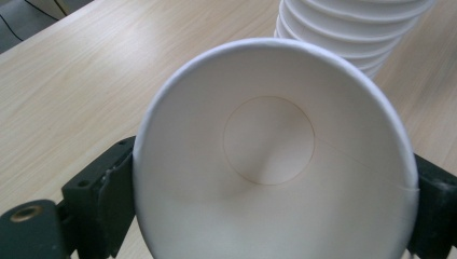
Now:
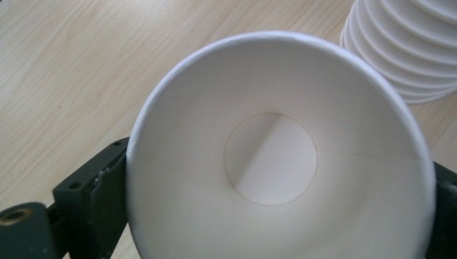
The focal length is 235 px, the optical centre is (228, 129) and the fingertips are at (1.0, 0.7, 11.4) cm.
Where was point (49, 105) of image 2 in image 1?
[40, 127]
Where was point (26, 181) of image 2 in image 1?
[6, 189]
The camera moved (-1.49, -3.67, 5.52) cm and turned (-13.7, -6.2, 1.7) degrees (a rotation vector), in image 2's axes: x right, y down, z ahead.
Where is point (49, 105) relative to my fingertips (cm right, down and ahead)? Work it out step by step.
In image 1: (40, 127)
Lens distortion: small
Corrected for the turn = (40, 127) rotated by (13.7, 6.2, -1.7) degrees = (73, 77)
Disparity in y = 77 - 105 = -28 px
Pixels from centre = 77 - 129 = -52 px
Depth = (focal length * move down - pixels from centre * move ahead) / disparity = (235 * (-3.67) - (-52) * 5.52) / (-28) = (-862.45 - (-287.04)) / (-28) = -575.41 / (-28) = 20.6 cm
Right of the camera: about -16.0 cm
Down from the camera: about -2.2 cm
Offset = (right, down, depth) - fingertips = (-16.0, -2.2, 20.6) - (1.0, 0.7, 11.4) = (-17.0, -2.9, 9.2) cm
Between the fingers? no
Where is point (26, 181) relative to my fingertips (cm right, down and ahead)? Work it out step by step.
In image 1: (6, 189)
Lens distortion: small
Corrected for the turn = (6, 189) rotated by (13.7, 6.2, -1.7) degrees = (57, 134)
Disparity in y = 134 - 181 = -47 px
Pixels from centre = 134 - 129 = 5 px
Depth = (focal length * move down - pixels from centre * move ahead) / disparity = (235 * (-3.67) - 5 * 5.52) / (-47) = (-862.45 - 27.6) / (-47) = -890.05 / (-47) = 18.9 cm
Right of the camera: about -16.5 cm
Down from the camera: about 4.2 cm
Offset = (right, down, depth) - fingertips = (-16.5, 4.2, 18.9) - (1.0, 0.7, 11.4) = (-17.5, 3.5, 7.5) cm
Between the fingers? no
